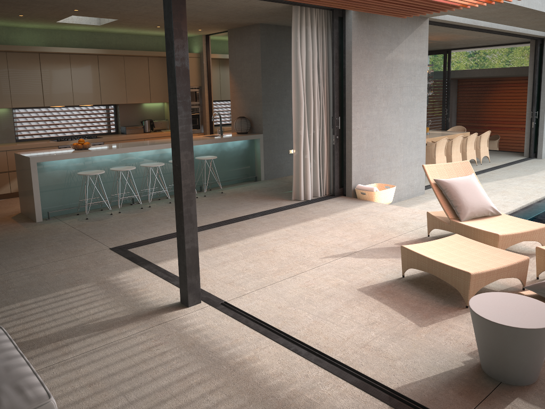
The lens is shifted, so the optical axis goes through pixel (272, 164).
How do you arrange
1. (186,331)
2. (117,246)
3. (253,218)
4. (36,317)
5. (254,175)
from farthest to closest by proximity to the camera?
(254,175)
(253,218)
(117,246)
(36,317)
(186,331)

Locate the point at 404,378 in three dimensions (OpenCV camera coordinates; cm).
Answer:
(78, 126, 278)

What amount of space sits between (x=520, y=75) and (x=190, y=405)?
15667 millimetres

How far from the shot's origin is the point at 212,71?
10796 millimetres

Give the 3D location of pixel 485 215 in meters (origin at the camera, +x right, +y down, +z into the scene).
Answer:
(2.33, 0.55, 5.16)

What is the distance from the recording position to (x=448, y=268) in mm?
3765

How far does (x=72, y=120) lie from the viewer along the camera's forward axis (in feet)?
30.7

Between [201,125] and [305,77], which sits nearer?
[305,77]

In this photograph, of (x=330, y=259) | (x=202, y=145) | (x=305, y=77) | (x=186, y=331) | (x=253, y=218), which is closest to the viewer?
(x=186, y=331)

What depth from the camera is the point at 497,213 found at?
522 cm

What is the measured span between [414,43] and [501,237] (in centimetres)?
475

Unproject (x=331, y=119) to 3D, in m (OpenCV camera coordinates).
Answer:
(0.95, -0.73, 7.56)

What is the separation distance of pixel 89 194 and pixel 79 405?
191 inches

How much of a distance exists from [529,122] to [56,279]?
1287 centimetres

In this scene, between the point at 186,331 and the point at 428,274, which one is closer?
the point at 186,331

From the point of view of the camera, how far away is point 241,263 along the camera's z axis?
15.5ft

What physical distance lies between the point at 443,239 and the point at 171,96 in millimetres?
2807

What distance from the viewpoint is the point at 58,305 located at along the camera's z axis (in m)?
3.84

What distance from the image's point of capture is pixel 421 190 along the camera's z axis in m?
8.93

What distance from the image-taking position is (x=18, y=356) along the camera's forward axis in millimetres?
2365

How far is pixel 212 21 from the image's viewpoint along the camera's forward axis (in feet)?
27.2

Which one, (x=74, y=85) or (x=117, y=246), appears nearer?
(x=117, y=246)

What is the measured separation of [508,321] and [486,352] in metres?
0.26
